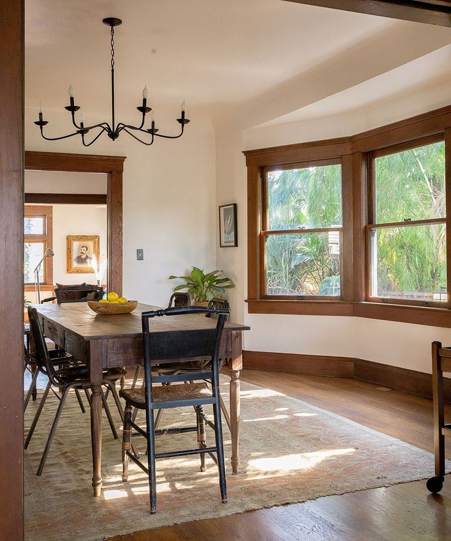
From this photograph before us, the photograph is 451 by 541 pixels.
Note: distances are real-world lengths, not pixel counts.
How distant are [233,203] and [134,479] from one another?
3876 millimetres

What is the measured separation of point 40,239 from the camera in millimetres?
11203

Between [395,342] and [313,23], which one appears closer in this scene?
[313,23]

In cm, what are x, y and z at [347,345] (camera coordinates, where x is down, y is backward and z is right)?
(74, -561, 119)

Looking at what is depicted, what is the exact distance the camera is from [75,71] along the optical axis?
4895 mm

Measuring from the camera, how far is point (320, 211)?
576cm

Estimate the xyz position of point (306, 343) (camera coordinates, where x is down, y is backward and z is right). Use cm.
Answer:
(74, -582, 82)

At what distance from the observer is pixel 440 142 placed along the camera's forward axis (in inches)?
182

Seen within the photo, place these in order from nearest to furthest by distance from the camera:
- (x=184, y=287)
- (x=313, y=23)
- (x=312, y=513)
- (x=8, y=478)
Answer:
1. (x=8, y=478)
2. (x=312, y=513)
3. (x=313, y=23)
4. (x=184, y=287)

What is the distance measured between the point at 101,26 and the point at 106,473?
2924mm

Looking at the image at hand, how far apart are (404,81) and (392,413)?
2549 millimetres

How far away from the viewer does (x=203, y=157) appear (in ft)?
22.0

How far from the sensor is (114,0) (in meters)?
3.61

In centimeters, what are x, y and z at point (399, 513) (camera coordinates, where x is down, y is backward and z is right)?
(108, -255, 77)

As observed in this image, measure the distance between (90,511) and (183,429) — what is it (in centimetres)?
56

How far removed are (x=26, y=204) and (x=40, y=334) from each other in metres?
7.92

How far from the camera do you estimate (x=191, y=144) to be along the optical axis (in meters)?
6.64

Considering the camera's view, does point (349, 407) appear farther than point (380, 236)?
No

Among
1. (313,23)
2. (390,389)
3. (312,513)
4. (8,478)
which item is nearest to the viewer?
(8,478)

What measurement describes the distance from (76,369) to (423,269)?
2991mm

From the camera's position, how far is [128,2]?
11.9 ft

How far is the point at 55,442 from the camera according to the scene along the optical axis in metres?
3.62

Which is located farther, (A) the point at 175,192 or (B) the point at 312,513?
(A) the point at 175,192
